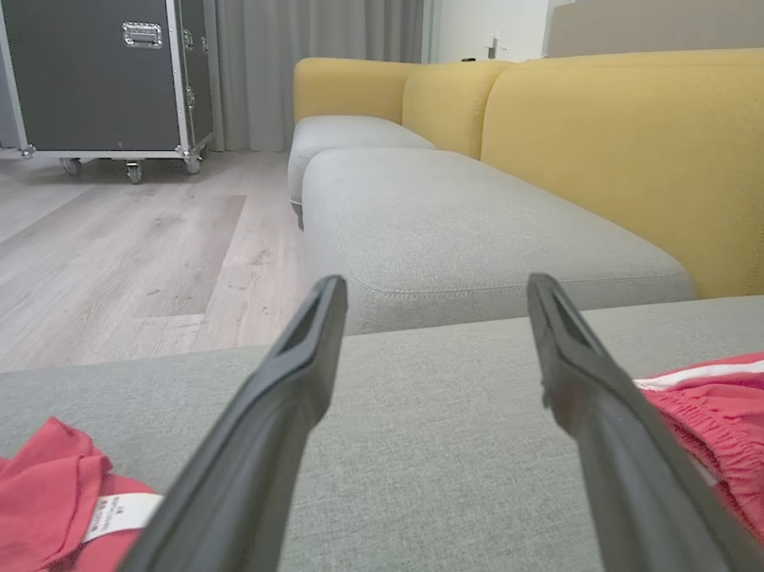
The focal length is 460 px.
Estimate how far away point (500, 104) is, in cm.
150.7
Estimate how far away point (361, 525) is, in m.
0.21
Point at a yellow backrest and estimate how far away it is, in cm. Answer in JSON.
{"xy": [738, 150], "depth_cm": 70.0}
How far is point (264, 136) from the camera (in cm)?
332.4
